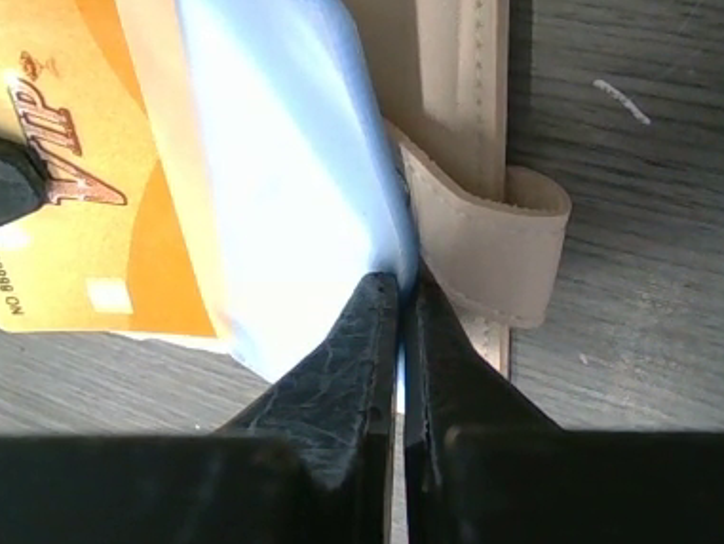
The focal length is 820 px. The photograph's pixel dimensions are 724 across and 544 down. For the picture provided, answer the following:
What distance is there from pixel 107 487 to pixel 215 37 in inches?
4.22

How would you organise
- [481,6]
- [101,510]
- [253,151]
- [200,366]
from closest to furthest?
[101,510] < [481,6] < [253,151] < [200,366]

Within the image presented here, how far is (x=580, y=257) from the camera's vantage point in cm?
13.2

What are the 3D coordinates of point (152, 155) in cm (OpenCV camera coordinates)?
(-3.8, -2.1, 15.1)

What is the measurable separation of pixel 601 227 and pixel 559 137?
17mm

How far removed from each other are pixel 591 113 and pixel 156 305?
101 mm

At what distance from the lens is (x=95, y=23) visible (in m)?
0.136

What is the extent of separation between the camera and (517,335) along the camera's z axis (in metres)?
0.150

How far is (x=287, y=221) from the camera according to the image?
14.7cm

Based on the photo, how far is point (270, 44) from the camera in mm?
126

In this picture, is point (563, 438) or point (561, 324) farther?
point (561, 324)

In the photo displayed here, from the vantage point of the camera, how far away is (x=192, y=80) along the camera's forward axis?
0.454 ft

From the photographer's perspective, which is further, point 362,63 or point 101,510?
point 362,63

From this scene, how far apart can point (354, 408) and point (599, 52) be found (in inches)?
2.35

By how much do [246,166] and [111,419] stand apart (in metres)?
0.128

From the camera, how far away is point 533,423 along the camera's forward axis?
86 millimetres

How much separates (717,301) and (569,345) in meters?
0.029

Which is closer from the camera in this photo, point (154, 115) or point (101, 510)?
point (101, 510)

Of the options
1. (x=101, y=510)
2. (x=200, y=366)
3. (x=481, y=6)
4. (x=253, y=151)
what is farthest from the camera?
(x=200, y=366)

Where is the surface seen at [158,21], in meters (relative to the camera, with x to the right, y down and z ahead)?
(-0.033, -0.041, 0.133)

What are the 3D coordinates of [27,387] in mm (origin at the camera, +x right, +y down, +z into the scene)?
(-100, 34, 257)

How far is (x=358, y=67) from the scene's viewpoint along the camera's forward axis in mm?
122

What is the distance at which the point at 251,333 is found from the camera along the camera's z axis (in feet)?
0.568
